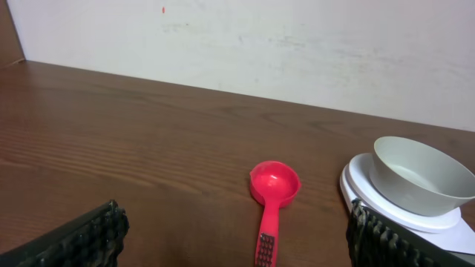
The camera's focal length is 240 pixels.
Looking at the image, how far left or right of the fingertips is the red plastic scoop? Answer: 5.0 centimetres to the right
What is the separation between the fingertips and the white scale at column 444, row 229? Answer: 32.0 centimetres
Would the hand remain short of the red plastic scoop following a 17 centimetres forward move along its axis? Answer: yep
